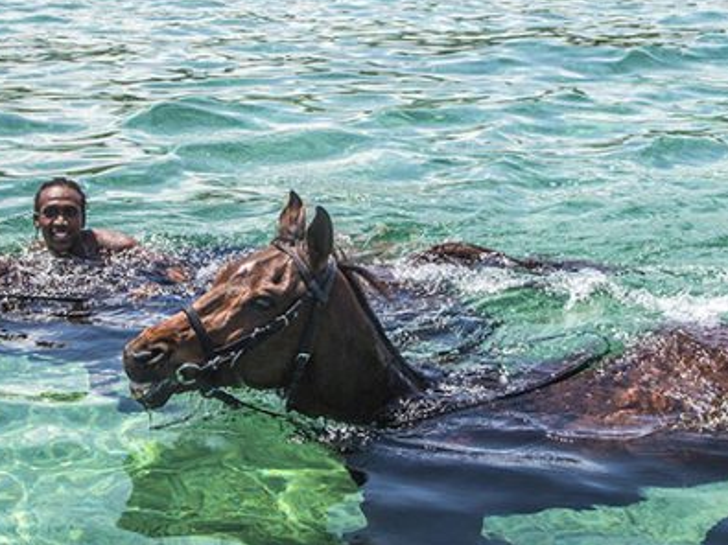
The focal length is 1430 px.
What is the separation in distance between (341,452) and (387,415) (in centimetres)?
29

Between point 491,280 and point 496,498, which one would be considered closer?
point 496,498

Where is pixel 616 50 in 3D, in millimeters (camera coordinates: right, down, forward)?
(4215, -3722, 24030)

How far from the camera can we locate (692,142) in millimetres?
16082

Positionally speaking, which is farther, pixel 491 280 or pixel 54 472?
pixel 491 280

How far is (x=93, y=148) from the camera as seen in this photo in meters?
15.3

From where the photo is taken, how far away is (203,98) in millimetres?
18287

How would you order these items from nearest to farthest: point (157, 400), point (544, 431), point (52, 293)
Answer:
point (157, 400)
point (544, 431)
point (52, 293)

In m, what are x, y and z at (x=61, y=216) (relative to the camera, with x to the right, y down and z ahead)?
(-2.00, -0.37, 9.41)

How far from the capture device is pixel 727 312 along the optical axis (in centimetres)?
989

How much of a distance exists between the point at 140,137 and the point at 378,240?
17.8 ft

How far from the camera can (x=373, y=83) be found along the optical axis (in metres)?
20.1

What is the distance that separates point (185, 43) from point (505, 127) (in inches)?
350

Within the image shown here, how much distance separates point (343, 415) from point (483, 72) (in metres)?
15.1

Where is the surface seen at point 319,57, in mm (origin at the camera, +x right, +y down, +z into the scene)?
(-710, -3418, 22683)

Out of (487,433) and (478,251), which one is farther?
(478,251)

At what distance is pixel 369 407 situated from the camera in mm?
7064

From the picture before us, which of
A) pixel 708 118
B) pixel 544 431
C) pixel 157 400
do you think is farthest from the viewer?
pixel 708 118

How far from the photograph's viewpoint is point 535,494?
22.2 ft

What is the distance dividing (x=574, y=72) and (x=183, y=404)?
14.8 m

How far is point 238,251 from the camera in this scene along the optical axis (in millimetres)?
10671

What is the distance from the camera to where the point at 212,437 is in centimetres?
771

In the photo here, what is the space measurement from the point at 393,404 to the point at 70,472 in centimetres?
167
